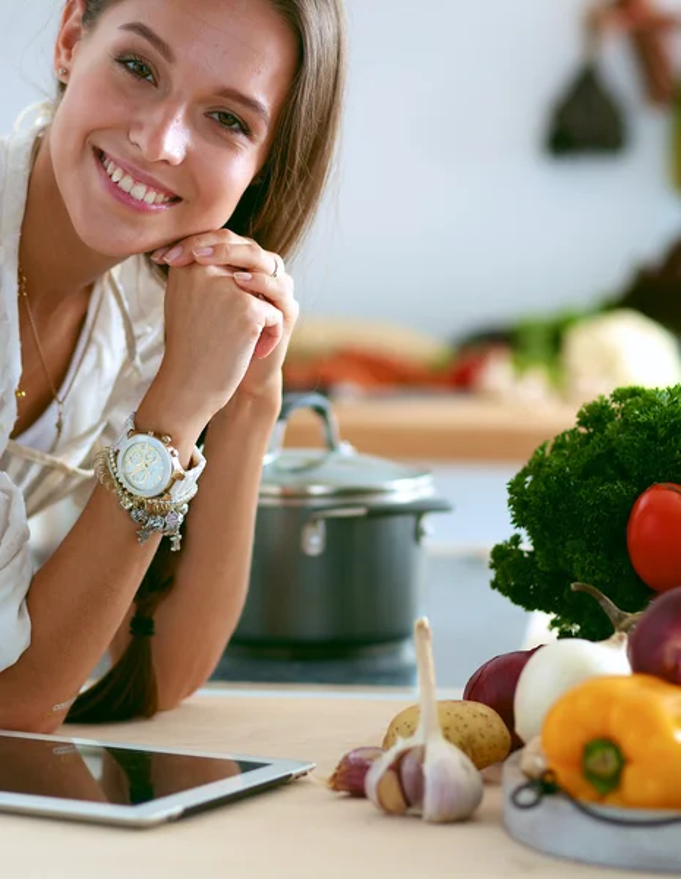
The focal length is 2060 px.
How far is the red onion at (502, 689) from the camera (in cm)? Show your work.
Endpoints: (533, 648), (511, 750)
Real size ≈ 5.3 cm
Size in pixels = sqrt((533 - 511)^2 + (750 - 648)^2) = 104 px
Distance from the camera = focal length * real size / size in pixels = 2060 * 5.3 / 104 = 105.0 cm
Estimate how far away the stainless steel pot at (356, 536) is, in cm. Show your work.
Endpoints: (319, 393), (276, 648)
Real size ≈ 18.7 cm
Size in pixels = sqrt((319 - 276)^2 + (648 - 393)^2) = 259 px
Distance from the camera = focal length * real size / size in pixels = 2060 * 18.7 / 259 = 148.7 cm
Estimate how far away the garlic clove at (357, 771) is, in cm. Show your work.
Endpoints: (372, 746), (352, 796)
Real size ≈ 2.6 cm
Size in pixels = sqrt((372 - 352)^2 + (796 - 746)^2) = 54 px
Distance from the camera = focal length * real size / size in pixels = 2060 * 2.6 / 54 = 99.2 cm
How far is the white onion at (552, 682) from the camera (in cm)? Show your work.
Endpoints: (514, 713), (627, 637)
Real size ≈ 6.3 cm
Size in pixels = sqrt((627 - 514)^2 + (713 - 637)^2) = 136 px
Distance from the camera = focal length * real size / size in pixels = 2060 * 6.3 / 136 = 95.4 cm
